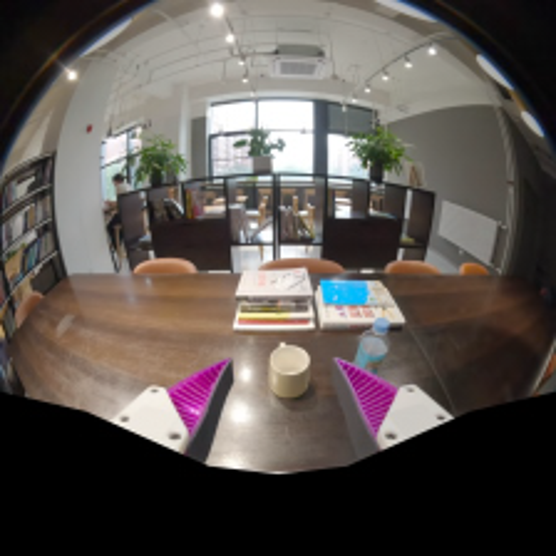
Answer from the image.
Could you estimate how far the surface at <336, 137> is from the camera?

5.07 m

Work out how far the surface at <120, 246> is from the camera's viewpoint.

2.70 m

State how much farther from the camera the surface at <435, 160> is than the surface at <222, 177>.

1.55 m

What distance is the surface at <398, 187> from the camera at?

1.60 m

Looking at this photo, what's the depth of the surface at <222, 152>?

5.22 m

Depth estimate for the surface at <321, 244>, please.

1.75 m

